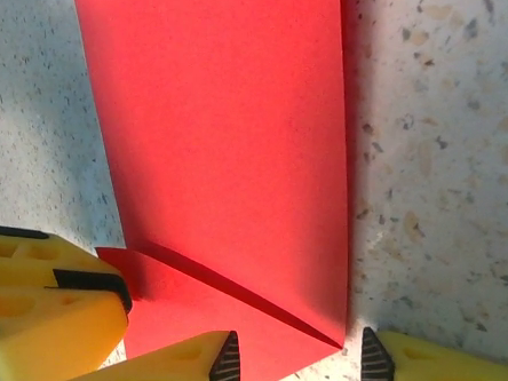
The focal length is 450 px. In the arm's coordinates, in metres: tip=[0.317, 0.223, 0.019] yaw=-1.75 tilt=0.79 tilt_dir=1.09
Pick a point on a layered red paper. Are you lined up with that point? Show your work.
Layered red paper: at (209, 7)
Spot straight below the gripper: (333, 332)
Error right in the image ≈ -0.035 m
Error up in the image ≈ 0.071 m
Image right, in the arm's axes = (cos(yaw), sin(yaw)) = (cos(-1.75), sin(-1.75)) = (-0.178, -0.984)
Image up, in the arm's axes = (-sin(yaw), cos(yaw)) = (0.984, -0.178)
Move = error right · image right + error up · image up = -0.035 · (-0.178, -0.984) + 0.071 · (0.984, -0.178) = (0.076, 0.022) m
Goal = tip + move = (0.317, 0.223) + (0.076, 0.022) = (0.393, 0.245) m
Length of the move = √(0.076² + 0.022²) = 0.079 m
Lined up (within 0.02 m)? 0.079 ≥ 0.02, so no
